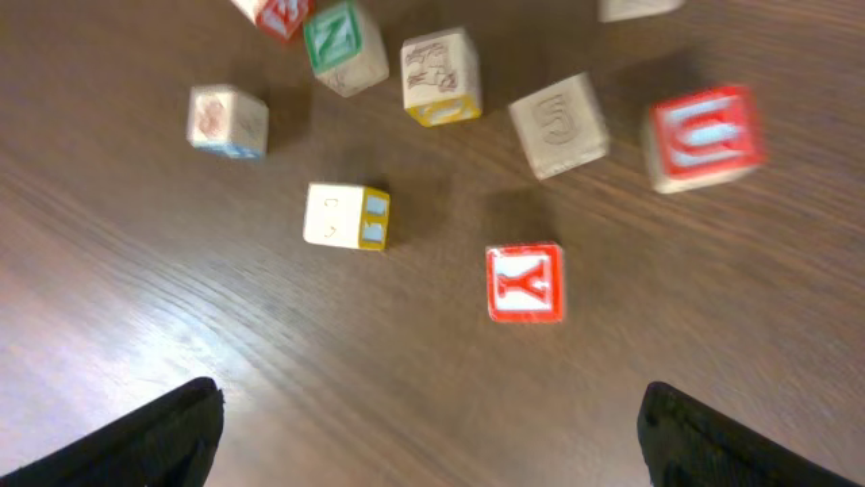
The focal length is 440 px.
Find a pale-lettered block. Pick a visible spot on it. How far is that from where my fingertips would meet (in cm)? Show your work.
Where the fingertips would meet: at (427, 403), depth ≈ 9.5 cm
Pale-lettered block: at (557, 117), depth ≈ 18.1 cm
Forward = object depth − fingertip depth = 18.1 − 9.5 = 8.6 cm
Right of the fingertips ≈ 5.4 cm
Down from the fingertips ≈ -8.6 cm
Total distance = √(forward² + right² + down²) = √(8.6² + 5.4² + (-8.6)²) = 13.3 cm
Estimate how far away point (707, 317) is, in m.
0.185
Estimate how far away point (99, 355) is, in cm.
31.5
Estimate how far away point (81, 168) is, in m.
0.332
